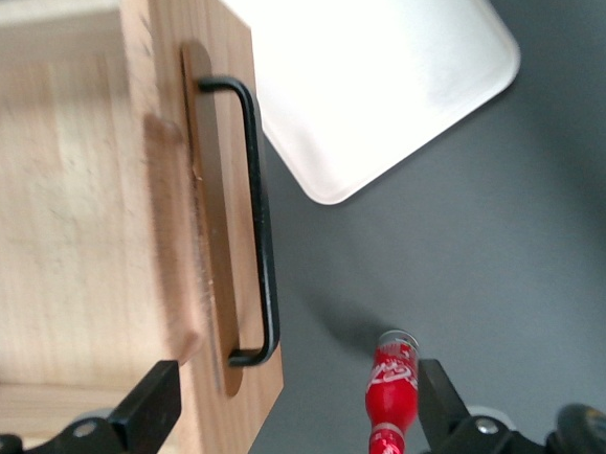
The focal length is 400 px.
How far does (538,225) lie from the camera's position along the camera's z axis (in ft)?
1.431

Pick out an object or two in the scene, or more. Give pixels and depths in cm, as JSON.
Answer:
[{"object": "black handle", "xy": [261, 220], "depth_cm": 18.9}]

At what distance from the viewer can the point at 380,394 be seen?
1.270 ft

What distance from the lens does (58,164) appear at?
12.16 inches

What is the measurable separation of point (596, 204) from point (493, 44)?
205 millimetres

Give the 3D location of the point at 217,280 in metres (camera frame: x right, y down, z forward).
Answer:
(-0.040, 0.025, 0.189)

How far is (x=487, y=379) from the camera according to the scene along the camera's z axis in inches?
18.71

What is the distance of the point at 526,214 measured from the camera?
0.437 m

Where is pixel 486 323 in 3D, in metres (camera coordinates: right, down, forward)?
(0.217, 0.115, 0.466)

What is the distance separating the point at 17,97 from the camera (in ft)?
1.008

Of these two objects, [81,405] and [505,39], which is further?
[505,39]

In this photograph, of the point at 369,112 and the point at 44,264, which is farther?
the point at 369,112

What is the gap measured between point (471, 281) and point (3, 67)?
48.0 cm

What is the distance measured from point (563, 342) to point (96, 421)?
499 mm

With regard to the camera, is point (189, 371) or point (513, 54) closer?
point (189, 371)

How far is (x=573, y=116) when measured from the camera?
1.352 feet

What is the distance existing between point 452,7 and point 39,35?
390 millimetres

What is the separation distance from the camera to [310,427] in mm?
545
